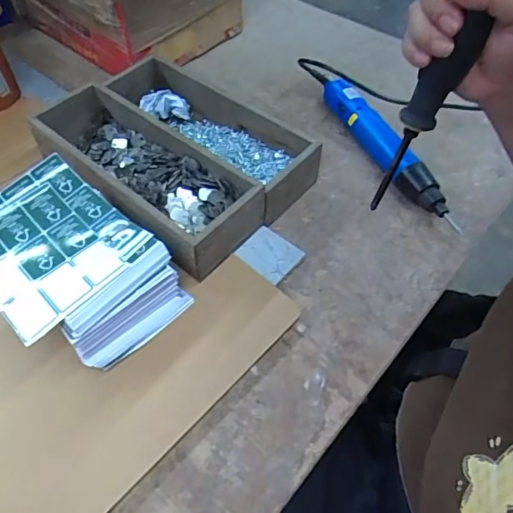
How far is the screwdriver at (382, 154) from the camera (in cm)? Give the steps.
Opposite edges: (325, 82), (460, 230)
True size parallel to the image plane: about 24.7 cm
Size in pixels = sqrt((460 - 325)^2 + (230 - 82)^2) = 200 px
Focal length: about 470 px
Depth = focal length * true size / size in pixels = 470 * 24.7 / 200 = 58.0 cm
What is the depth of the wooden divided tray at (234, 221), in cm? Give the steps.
Opposite edges: (77, 90), (252, 236)
True size parallel to the image plane: about 26.4 cm
Size in pixels = sqrt((252 - 77)^2 + (236 - 90)^2) = 228 px
Depth = focal length * true size / size in pixels = 470 * 26.4 / 228 = 54.4 cm
